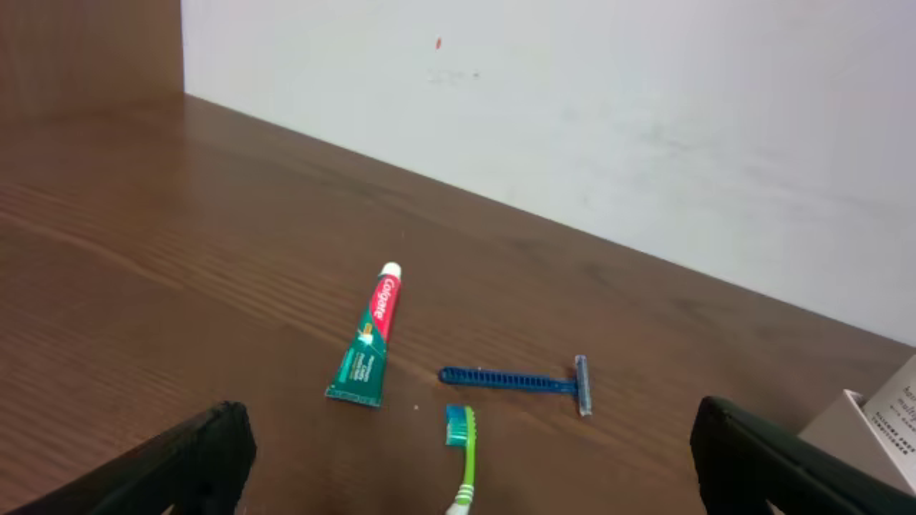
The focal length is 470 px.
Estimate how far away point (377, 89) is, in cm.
59.8
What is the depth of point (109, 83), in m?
0.559
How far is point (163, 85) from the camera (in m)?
0.628
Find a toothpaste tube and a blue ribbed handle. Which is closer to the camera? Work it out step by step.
Toothpaste tube: at (354, 386), depth ~ 29.6 cm
Blue ribbed handle: at (452, 376), depth ~ 33.1 cm
Compare the depths: 29.6 < 33.1
Closer to the camera: toothpaste tube
